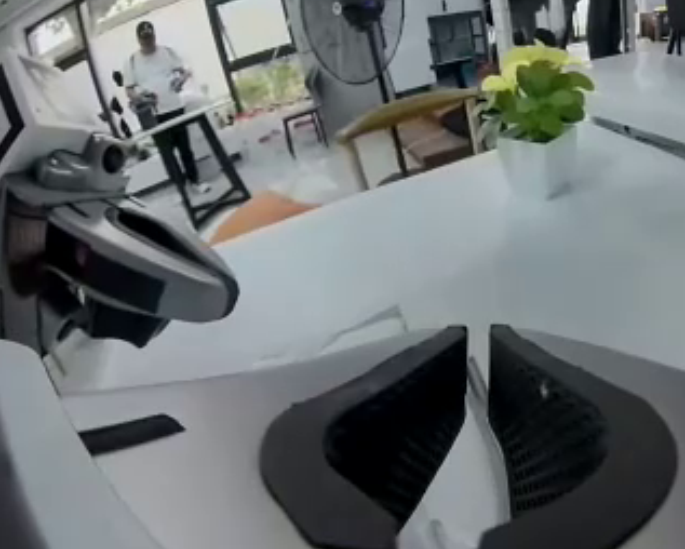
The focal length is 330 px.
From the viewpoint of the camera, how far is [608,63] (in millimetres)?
607

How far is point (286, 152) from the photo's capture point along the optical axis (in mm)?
3404

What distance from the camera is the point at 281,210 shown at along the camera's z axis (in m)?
1.203

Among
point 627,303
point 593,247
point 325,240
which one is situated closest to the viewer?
point 627,303

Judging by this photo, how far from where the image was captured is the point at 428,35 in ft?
10.207

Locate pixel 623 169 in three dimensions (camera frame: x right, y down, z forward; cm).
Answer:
(30.2, -10.0, 25.5)

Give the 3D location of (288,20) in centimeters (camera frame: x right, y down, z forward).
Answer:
(-82.9, -269.9, 310.0)

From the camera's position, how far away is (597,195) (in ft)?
0.805

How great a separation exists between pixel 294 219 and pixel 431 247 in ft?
0.694

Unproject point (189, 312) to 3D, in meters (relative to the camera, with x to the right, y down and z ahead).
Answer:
(-0.080, 0.022, 0.184)

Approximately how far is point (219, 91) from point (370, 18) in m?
2.843

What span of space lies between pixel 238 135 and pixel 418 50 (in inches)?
89.19

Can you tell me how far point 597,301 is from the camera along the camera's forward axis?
0.577 feet

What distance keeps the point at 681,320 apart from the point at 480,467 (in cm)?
14.7

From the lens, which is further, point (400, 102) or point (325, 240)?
point (400, 102)

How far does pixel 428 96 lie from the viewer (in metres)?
0.721

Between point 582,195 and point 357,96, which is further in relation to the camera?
point 357,96

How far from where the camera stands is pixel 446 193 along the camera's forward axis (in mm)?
360

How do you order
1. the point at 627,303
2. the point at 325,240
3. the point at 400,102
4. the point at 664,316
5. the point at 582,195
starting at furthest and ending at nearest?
the point at 400,102
the point at 325,240
the point at 582,195
the point at 627,303
the point at 664,316

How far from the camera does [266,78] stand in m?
3.488

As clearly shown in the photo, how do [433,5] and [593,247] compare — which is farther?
[433,5]

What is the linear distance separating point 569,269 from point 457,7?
170.50 inches

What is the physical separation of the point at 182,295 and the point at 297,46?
3.924 meters
